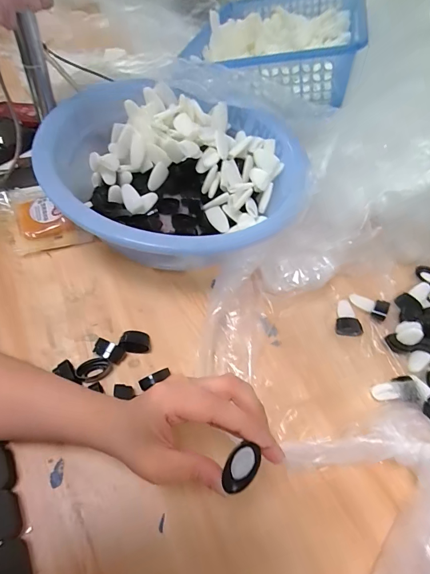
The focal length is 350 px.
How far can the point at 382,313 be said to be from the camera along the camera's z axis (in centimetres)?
45.8

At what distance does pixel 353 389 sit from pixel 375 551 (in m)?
0.15

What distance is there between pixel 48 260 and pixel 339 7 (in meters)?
0.81

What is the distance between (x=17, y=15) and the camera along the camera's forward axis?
14.49 inches

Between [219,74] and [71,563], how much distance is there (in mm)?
610

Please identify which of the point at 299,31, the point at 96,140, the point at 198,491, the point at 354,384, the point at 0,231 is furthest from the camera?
the point at 299,31

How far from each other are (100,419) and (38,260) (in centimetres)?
26.3

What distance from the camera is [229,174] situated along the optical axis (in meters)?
0.53

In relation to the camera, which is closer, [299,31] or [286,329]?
[286,329]

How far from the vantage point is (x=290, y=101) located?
566 mm

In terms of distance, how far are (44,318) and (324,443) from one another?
332 mm

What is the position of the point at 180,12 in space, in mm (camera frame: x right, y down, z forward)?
(-84, -662, 835)

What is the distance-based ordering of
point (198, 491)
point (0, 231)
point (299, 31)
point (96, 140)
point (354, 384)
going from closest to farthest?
point (198, 491) < point (354, 384) < point (0, 231) < point (96, 140) < point (299, 31)

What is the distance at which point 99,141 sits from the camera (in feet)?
1.76

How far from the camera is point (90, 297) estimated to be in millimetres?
425

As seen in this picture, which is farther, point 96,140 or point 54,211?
point 96,140

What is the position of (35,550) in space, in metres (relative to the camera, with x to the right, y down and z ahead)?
(-0.147, 0.216, 0.283)

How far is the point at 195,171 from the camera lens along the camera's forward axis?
0.53 metres

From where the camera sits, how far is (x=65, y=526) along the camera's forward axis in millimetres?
294

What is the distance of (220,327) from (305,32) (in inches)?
24.66

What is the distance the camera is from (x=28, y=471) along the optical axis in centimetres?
31.5

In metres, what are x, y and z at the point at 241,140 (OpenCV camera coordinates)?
(0.040, -0.226, 0.532)

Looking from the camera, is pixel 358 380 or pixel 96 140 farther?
pixel 96 140
